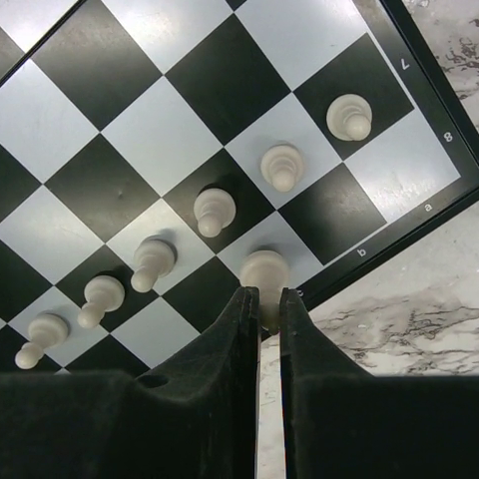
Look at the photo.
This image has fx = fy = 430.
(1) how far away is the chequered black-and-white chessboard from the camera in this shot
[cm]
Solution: The camera is 15.7 centimeters from the chequered black-and-white chessboard.
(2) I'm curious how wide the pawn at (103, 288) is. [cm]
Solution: Roughly 1.3 centimeters.
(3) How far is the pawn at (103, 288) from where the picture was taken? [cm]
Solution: The depth is 17.6 centimeters.
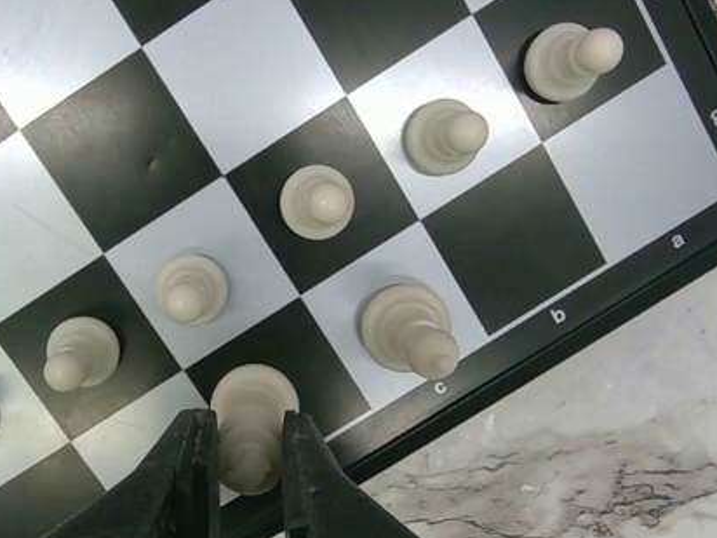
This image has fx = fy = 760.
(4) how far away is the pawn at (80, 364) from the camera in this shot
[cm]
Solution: The camera is 16.4 centimeters from the pawn at (80, 364).
